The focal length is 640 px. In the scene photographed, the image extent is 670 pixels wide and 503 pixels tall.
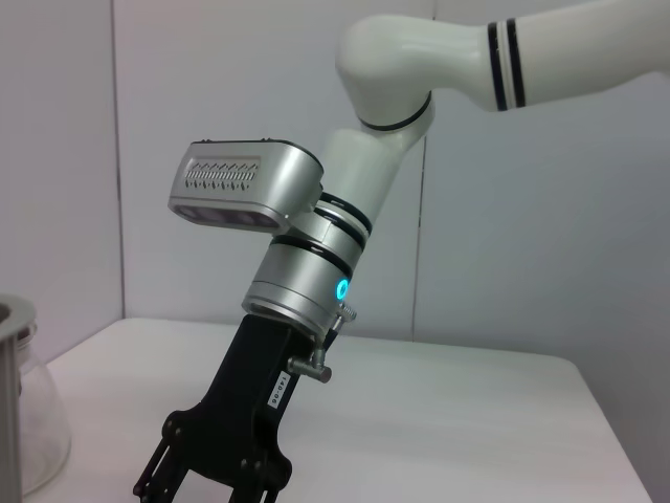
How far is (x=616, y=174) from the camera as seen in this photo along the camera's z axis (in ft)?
2.498

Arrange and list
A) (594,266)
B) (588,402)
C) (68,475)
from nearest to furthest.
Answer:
(68,475), (588,402), (594,266)

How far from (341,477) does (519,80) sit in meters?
0.319

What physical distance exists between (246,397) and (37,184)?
417 mm

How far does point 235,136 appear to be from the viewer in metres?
0.801

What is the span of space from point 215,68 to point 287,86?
0.092 m

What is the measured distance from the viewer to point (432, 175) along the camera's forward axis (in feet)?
2.576

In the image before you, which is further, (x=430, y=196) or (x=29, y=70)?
(x=430, y=196)

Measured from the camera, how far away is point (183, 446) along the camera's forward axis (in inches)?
14.62

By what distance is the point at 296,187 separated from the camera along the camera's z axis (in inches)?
14.13

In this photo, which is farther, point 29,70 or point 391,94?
point 29,70

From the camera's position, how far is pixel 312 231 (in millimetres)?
404

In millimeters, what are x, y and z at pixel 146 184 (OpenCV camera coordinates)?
(-234, -91, 825)

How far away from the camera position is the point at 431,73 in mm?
409

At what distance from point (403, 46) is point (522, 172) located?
1.361ft

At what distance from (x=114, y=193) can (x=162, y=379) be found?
278 mm

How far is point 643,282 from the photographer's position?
2.569 ft

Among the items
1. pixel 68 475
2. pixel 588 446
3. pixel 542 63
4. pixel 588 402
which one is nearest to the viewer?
pixel 542 63

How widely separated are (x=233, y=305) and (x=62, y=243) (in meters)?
0.230

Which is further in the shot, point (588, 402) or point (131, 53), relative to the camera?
point (131, 53)

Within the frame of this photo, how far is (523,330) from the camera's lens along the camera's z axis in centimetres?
81.2

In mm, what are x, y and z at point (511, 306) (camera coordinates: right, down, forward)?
(231, 64, 807)

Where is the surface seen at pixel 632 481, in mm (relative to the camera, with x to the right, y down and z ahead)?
(247, 183, 521)
